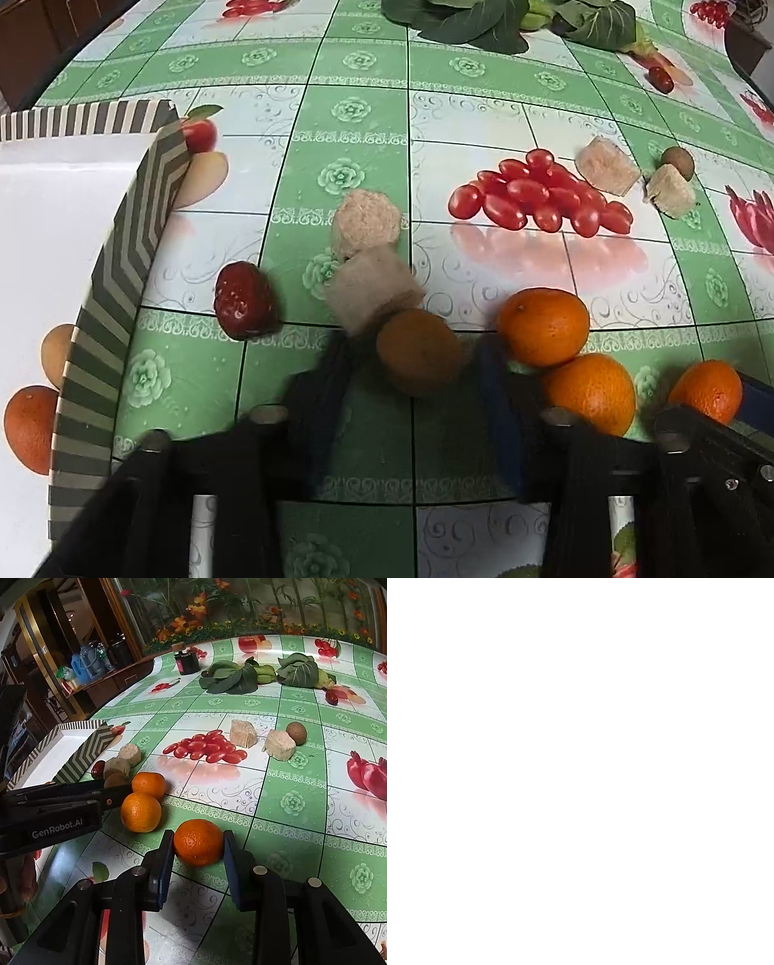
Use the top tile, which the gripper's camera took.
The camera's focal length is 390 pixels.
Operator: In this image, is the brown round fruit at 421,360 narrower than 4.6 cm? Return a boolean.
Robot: true
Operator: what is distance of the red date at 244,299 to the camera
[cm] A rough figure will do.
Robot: 12 cm
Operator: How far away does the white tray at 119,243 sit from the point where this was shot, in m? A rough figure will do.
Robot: 0.11 m
